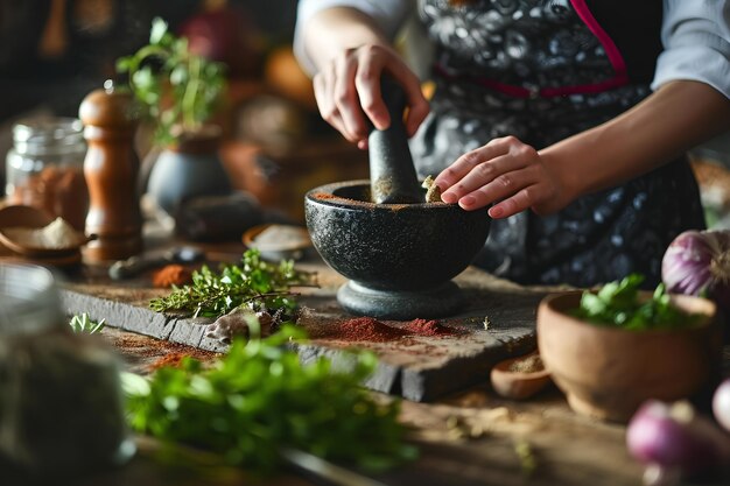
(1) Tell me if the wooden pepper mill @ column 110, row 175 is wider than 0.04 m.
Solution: yes
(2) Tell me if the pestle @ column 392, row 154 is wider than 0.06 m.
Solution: no
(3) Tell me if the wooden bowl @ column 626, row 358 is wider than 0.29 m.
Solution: no
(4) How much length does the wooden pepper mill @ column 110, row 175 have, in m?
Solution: approximately 0.188 m
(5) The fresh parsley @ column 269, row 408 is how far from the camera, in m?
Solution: approximately 1.002 m
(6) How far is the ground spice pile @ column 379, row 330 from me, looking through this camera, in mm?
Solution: approximately 1217 mm
